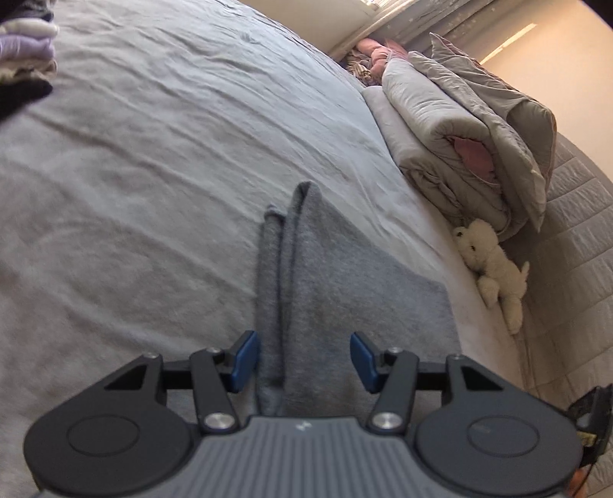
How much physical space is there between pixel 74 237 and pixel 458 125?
71.6cm

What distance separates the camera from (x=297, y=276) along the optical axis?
0.19m

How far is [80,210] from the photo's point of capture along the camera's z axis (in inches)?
4.89

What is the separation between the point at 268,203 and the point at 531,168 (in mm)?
599

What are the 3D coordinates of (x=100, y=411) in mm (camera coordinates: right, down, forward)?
(-52, 36, 53)

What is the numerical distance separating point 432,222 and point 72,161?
0.62 metres

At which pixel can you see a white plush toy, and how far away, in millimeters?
(494, 268), 574 millimeters

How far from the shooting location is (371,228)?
35.4 cm

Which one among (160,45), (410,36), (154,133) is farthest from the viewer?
(410,36)

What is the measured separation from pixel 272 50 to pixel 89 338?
0.72 m

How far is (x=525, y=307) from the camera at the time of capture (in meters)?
0.67

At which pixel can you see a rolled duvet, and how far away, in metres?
(467, 142), 0.559 metres

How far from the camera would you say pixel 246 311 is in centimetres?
17.2

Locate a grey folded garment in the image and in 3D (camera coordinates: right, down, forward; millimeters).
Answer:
(345,291), at (31, 16, 206)

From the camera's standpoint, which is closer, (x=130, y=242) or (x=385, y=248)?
(x=130, y=242)

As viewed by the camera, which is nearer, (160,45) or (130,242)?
(130,242)

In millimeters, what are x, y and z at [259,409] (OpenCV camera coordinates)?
(-23, 73, 137)

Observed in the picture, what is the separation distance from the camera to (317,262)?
201mm

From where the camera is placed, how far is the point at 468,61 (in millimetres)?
657

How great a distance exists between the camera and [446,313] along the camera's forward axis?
12.23 inches

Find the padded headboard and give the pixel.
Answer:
(575, 238)

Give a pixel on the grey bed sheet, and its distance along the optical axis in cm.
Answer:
[153, 172], 17.3 cm
